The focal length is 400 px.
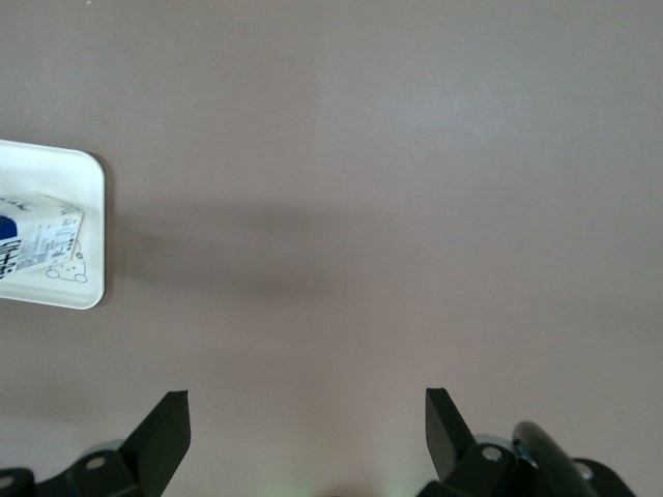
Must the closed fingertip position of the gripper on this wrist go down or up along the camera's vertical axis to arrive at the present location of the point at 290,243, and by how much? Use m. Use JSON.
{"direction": "up", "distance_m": 0.068}

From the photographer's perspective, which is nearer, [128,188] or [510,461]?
[510,461]

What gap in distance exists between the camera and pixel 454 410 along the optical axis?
0.13m

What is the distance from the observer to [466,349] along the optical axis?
54.5cm

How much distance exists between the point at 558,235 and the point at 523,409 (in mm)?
250

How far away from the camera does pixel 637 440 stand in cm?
55.7

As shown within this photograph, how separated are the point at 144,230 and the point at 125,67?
205mm

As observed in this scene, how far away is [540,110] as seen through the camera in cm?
47.1

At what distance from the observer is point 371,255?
0.53m

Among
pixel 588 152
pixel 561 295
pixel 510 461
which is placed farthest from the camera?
pixel 561 295

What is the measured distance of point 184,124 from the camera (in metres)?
0.50

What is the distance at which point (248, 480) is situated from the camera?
61.9 cm

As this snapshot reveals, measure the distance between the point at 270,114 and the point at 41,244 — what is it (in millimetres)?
321

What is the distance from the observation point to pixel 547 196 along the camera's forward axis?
49.2cm

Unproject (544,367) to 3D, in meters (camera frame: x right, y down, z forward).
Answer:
(0.287, 0.159, 0.542)

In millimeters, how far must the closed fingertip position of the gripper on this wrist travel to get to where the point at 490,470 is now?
83

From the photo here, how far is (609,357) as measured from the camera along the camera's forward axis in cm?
53.3

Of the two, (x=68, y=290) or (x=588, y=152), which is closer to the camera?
(x=588, y=152)

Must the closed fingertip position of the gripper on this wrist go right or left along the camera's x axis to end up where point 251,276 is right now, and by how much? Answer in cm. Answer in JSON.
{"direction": "left", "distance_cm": 10.1}

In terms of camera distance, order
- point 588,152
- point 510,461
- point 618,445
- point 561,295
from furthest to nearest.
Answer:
1. point 618,445
2. point 561,295
3. point 588,152
4. point 510,461

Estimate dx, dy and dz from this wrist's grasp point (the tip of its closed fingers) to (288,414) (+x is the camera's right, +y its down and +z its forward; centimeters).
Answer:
(-5.6, 18.2, 42.4)

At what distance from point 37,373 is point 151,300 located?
0.750ft

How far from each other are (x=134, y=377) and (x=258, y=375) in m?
0.19

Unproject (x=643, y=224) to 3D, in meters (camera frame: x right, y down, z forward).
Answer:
(0.384, -0.032, 0.492)

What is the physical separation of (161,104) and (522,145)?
44.9 centimetres

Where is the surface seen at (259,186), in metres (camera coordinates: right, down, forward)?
(-0.096, -0.081, 0.515)

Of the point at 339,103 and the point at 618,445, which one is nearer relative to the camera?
the point at 339,103
